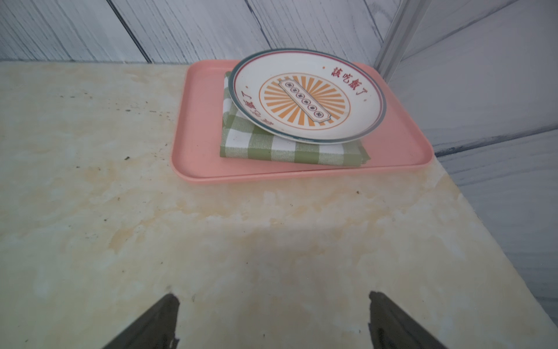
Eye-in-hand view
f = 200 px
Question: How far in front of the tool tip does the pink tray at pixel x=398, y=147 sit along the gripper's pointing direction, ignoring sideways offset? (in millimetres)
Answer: 181 millimeters.

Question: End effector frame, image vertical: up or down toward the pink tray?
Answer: Up.

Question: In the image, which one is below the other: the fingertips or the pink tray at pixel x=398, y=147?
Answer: The fingertips.

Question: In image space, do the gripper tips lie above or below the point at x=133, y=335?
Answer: Above.

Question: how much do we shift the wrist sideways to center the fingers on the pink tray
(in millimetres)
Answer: Right by 154 millimeters.

